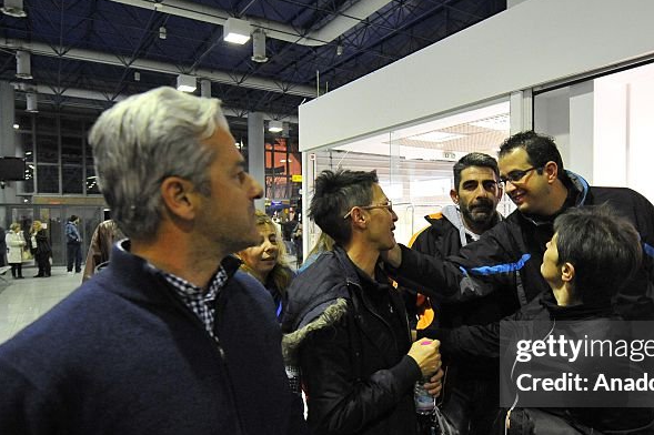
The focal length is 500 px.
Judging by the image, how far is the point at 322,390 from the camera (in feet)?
4.74

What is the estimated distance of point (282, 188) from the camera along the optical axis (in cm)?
2414

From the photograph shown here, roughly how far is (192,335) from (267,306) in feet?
0.96

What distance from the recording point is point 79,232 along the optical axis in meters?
15.5

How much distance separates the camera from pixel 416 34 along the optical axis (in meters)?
13.6

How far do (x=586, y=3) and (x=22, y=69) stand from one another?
512 inches

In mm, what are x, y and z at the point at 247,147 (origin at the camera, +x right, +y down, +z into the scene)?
(-3175, -2882, 21366)

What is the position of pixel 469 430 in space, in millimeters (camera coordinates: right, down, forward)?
(629, 937, 2086)

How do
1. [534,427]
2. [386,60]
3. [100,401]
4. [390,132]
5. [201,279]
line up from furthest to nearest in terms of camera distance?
1. [386,60]
2. [390,132]
3. [534,427]
4. [201,279]
5. [100,401]

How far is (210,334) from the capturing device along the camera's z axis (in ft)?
3.03

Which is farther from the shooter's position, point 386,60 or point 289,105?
point 289,105

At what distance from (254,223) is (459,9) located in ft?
39.2

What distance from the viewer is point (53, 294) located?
10572 millimetres

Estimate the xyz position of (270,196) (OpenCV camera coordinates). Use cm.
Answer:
(-244, -89, 2322)

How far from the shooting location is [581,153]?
3668 millimetres

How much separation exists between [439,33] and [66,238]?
12368mm

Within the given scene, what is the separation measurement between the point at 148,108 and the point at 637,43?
325 cm

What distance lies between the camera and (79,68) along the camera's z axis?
17116 millimetres

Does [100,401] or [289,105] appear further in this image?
[289,105]

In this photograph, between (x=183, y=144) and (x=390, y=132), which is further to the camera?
(x=390, y=132)

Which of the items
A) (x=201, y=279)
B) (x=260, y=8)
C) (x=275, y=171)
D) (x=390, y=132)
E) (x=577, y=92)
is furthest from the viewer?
(x=275, y=171)

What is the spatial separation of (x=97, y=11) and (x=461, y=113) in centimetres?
1066

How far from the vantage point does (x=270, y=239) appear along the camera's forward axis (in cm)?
278
